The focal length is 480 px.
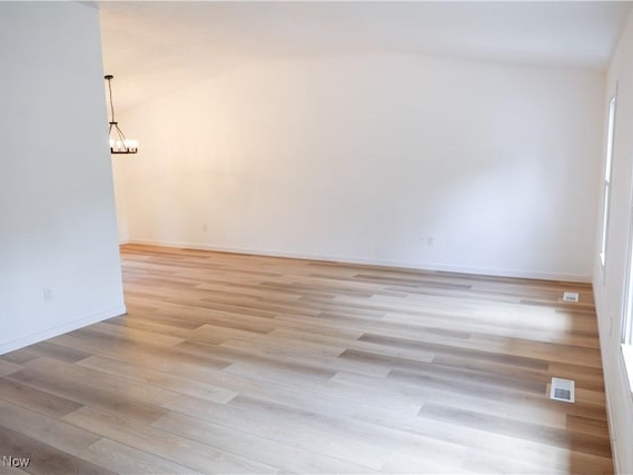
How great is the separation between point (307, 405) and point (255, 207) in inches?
187

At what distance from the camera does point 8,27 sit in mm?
3507

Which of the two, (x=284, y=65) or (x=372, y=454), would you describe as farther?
(x=284, y=65)

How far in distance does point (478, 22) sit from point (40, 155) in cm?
349

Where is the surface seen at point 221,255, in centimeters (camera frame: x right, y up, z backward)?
(-145, -27, -739)

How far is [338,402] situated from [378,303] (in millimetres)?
1991

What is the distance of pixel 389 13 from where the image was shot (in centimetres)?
372

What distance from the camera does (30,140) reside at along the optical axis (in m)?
3.71

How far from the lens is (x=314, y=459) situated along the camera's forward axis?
229cm

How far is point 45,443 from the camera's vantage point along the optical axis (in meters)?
2.47

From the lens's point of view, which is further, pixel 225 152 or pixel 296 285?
pixel 225 152

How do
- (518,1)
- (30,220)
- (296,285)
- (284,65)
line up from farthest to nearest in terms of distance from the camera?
(284,65), (296,285), (30,220), (518,1)

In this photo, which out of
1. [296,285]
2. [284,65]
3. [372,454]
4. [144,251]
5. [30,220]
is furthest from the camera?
[144,251]

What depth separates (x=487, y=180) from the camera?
18.5 ft

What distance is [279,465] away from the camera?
2255mm

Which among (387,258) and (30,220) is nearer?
(30,220)

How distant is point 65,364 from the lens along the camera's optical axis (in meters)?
3.47

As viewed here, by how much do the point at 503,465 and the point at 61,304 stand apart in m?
3.57

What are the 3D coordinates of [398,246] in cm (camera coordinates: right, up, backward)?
(108, -12, -630)

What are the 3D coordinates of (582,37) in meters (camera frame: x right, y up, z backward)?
(1.94, 1.46, -3.48)

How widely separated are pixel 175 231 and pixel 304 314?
437 centimetres

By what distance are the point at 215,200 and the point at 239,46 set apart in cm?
270

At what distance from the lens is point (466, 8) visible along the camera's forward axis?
3.19 metres
